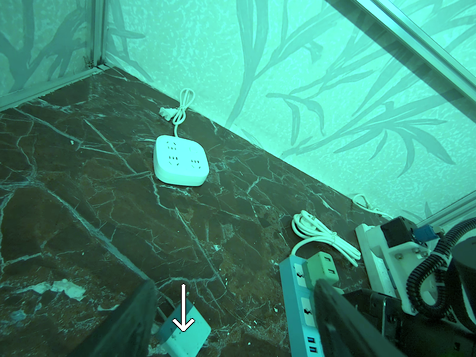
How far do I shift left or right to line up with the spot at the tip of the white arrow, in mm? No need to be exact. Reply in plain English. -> 53 mm to the left to line up with the spot at the tip of the white arrow.
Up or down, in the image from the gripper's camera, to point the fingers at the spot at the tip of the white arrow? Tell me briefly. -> Direction: down.
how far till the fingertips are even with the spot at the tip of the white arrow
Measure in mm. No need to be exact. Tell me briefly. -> Around 61 mm forward.
